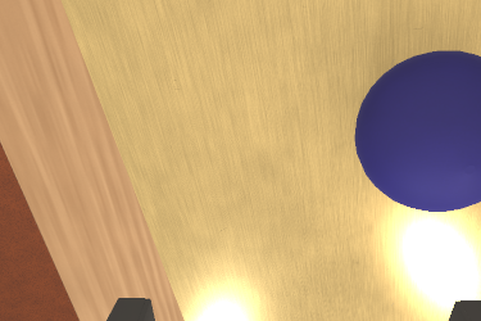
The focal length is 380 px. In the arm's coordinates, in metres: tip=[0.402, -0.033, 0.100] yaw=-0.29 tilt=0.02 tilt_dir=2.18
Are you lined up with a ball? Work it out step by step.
Ball: at (443, 131)
Where the gripper would land: (289, 153)
Error right in the image ~ 0.050 m
Error up in the image ~ 0.038 m
Image right, in the arm's axes = (cos(yaw), sin(yaw)) = (cos(-0.29), sin(-0.29)) = (0.958, -0.286)
Image up, in the arm's axes = (-sin(yaw), cos(yaw)) = (0.286, 0.958)
Move = error right * image right + error up * image up = 0.050 * (0.958, -0.286) + 0.038 * (0.286, 0.958) = (0.059, 0.022) m
Goal = tip + move = (0.402, -0.033) + (0.059, 0.022) = (0.461, -0.011) m
Length of the move = sqrt(0.059**2 + 0.022**2) = 0.063 m
Lined up (within 0.02 m)? 0.063 >= 0.02, so no
